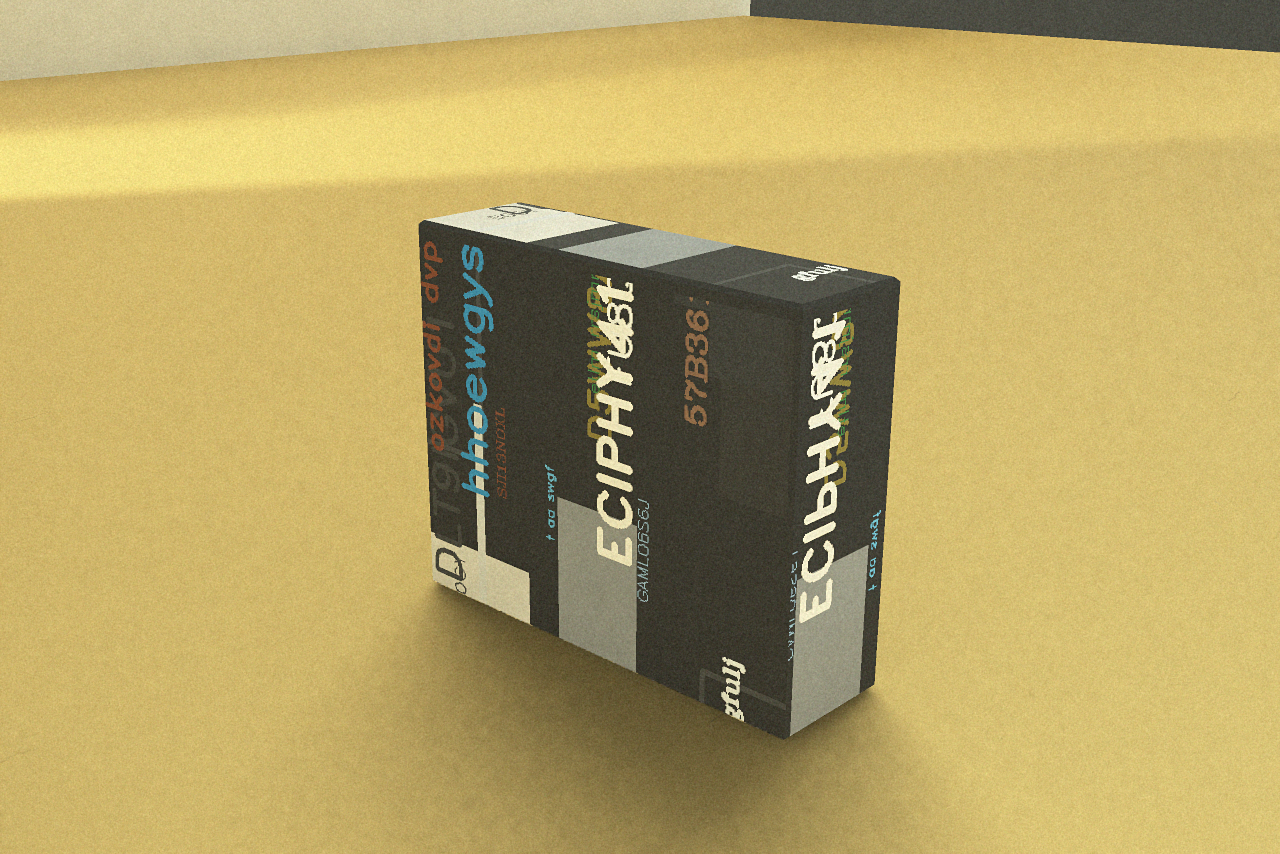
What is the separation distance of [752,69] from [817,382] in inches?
40.78

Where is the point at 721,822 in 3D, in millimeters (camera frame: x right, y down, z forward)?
(12, 61, 235)

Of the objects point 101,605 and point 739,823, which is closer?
point 739,823

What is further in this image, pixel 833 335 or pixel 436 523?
pixel 436 523

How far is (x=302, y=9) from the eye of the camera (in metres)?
1.312

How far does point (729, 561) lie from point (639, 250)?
0.056m

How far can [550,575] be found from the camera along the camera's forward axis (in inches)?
11.37

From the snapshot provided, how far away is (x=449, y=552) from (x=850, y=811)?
0.348ft

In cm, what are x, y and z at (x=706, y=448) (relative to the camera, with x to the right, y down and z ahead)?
(1.1, 0.4, 25.3)

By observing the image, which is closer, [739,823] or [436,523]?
[739,823]

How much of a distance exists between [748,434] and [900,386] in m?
0.207

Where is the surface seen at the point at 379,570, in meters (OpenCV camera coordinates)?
(-0.055, 0.030, 0.321)

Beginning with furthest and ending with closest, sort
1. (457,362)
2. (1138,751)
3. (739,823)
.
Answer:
(457,362), (1138,751), (739,823)

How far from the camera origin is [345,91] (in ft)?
3.550

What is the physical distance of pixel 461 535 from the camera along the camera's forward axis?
0.305m

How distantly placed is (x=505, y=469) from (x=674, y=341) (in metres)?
0.054

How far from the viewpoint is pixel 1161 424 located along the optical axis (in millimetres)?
414

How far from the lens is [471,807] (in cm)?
23.9

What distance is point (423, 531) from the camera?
1.119 feet

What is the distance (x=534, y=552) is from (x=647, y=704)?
3.9 centimetres

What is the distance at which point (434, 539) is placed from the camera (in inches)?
12.26

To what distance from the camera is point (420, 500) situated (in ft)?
1.176

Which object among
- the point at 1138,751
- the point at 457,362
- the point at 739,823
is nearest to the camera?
the point at 739,823
